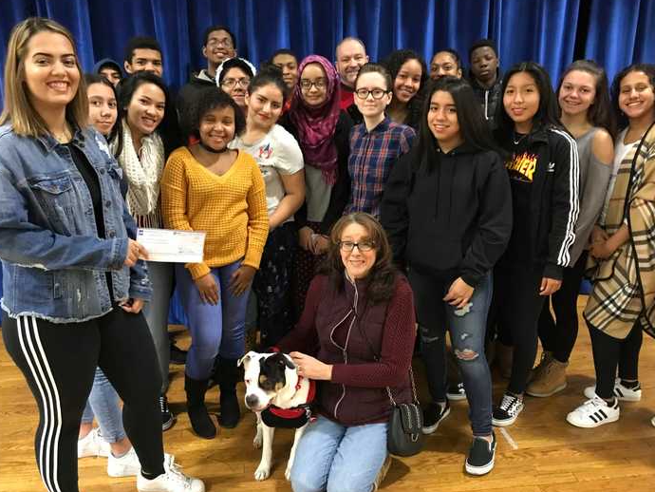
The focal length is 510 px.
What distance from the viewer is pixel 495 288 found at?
7.08 feet

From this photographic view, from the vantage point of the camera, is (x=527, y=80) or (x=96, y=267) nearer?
(x=96, y=267)

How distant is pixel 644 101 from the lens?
6.63ft

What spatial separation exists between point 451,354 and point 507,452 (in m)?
0.83

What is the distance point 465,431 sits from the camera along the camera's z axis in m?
2.19

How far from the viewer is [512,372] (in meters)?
2.26

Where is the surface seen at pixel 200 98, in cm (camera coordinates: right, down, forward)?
(-46, -54, 186)

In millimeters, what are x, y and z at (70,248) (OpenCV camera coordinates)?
(-595, 5, 1179)

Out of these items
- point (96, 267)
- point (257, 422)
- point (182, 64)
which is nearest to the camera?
point (96, 267)

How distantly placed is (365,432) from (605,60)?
3.21 metres

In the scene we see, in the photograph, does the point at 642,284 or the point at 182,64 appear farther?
the point at 182,64

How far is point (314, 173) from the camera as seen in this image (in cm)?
231

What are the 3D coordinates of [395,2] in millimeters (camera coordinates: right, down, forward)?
(437, -1566, 3256)

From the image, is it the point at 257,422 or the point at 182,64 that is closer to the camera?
the point at 257,422

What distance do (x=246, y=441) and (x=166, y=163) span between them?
1182 millimetres

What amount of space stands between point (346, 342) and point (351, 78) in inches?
62.6

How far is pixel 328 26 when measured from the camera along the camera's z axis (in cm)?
326

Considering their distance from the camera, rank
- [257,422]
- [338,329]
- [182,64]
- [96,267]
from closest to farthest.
1. [96,267]
2. [338,329]
3. [257,422]
4. [182,64]

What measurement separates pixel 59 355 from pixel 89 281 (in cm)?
20

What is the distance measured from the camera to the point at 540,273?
77.9 inches

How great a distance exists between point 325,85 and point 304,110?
6.1 inches

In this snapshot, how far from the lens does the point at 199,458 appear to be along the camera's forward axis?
2.04 m

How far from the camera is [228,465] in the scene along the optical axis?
6.54ft
